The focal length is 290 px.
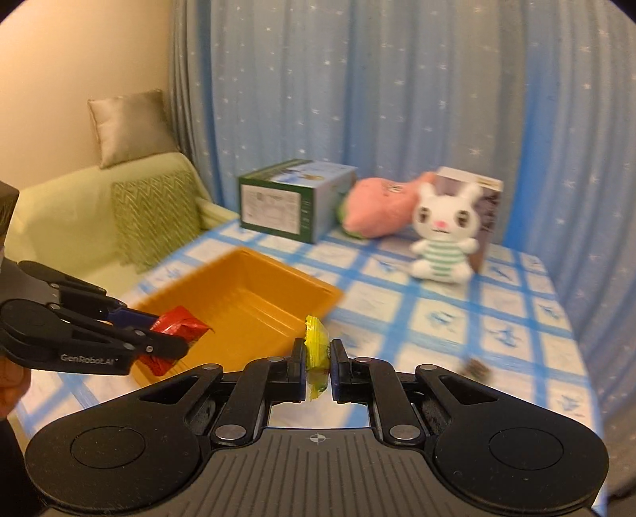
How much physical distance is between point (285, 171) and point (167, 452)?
71.6 centimetres

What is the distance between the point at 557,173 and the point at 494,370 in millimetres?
555

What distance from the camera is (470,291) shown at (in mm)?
505

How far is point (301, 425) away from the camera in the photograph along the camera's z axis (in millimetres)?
300

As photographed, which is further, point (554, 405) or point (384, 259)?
point (384, 259)

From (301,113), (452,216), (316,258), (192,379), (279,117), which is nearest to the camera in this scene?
(192,379)

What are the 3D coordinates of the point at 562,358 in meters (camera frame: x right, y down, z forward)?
(0.399, 0.134, 0.348)

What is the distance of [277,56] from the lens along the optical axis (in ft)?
2.905

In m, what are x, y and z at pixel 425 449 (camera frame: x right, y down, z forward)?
(0.023, 0.036, 0.052)

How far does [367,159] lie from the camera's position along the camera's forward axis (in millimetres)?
885

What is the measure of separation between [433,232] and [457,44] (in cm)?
50.2

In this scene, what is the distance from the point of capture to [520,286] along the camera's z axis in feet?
1.702

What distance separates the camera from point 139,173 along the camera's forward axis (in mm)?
1145

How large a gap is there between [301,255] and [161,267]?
0.291 m

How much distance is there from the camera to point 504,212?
25.77 inches

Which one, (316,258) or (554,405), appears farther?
(316,258)

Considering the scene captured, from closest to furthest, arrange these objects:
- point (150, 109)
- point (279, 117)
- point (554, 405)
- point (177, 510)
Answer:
point (177, 510) < point (554, 405) < point (279, 117) < point (150, 109)

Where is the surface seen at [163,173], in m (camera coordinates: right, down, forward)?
(-0.729, -0.482, 1.219)

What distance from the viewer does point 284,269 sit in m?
0.443

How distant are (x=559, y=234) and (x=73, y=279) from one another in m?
0.923

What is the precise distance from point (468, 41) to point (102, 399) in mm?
969

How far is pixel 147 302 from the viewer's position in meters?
0.369

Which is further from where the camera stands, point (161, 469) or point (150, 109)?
point (150, 109)
